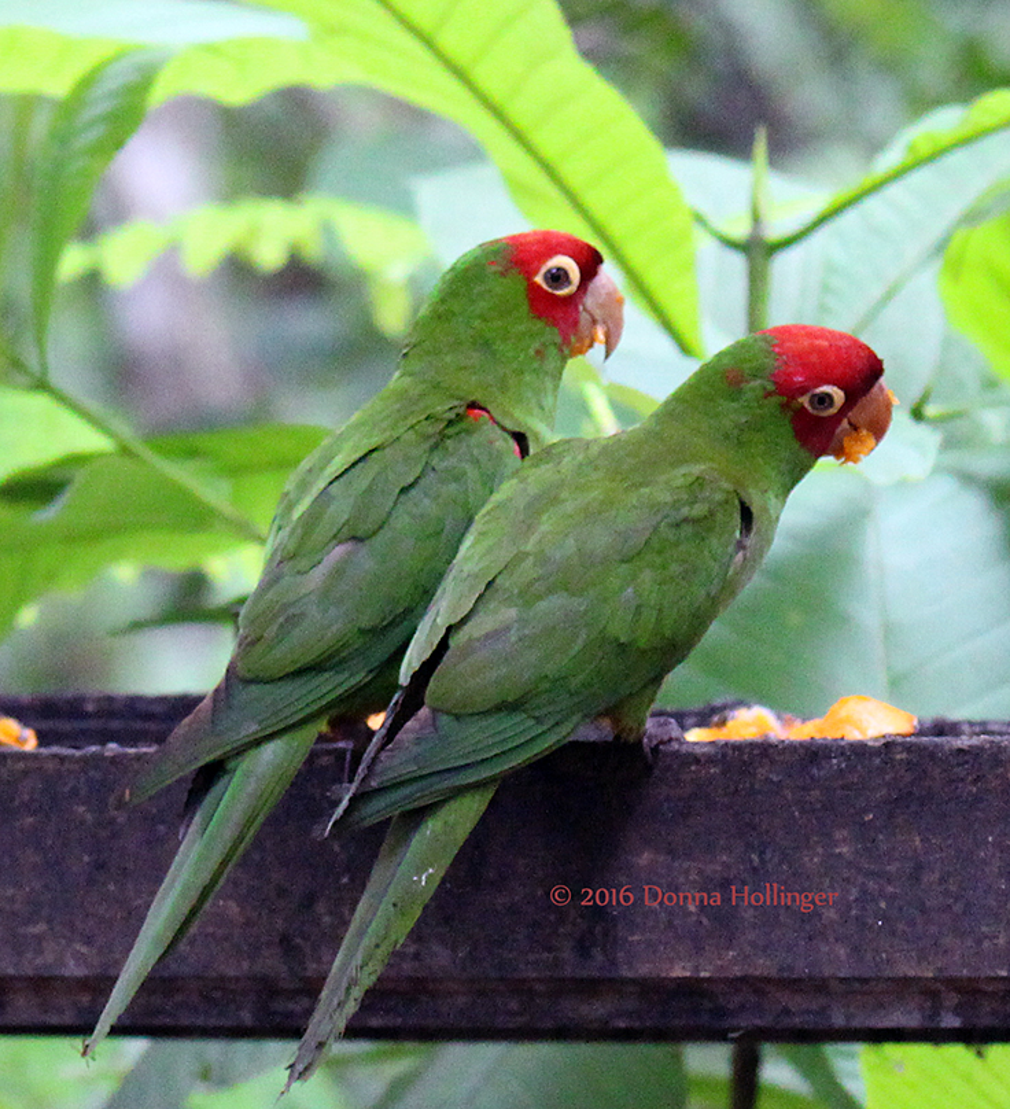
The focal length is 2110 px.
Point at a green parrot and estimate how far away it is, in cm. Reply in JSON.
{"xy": [372, 546], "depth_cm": 69.0}
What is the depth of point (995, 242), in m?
0.912
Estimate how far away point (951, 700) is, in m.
0.879
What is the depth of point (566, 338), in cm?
81.5
